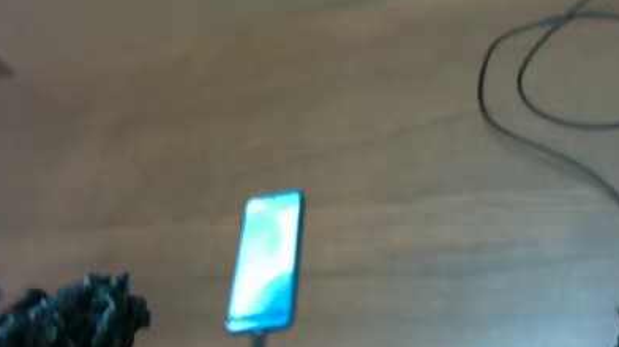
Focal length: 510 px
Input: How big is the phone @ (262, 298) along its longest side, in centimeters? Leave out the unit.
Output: 15.9
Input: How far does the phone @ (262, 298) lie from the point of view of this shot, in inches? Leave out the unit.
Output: 21.4
